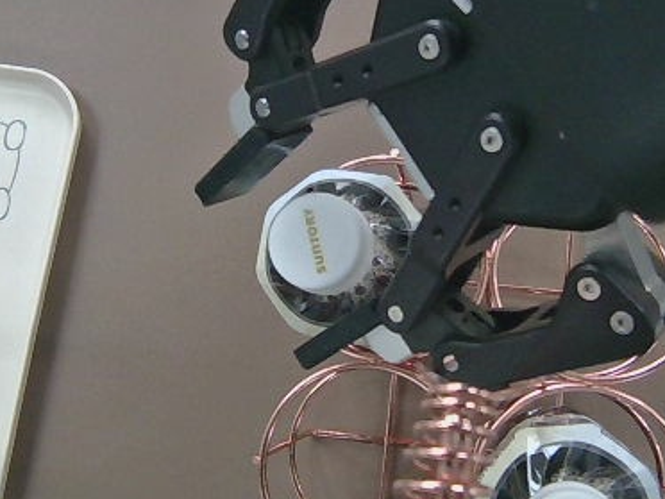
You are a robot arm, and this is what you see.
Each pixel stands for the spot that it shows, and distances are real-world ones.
The vector from the point at (394, 81) to the point at (329, 478) has a length of 31.2 cm.
A string stretched from the point at (172, 38) to the point at (531, 335) would measure 35.4 cm.
When the point at (151, 106) and the point at (358, 242) are compared by camera distance, the farther is the point at (151, 106).
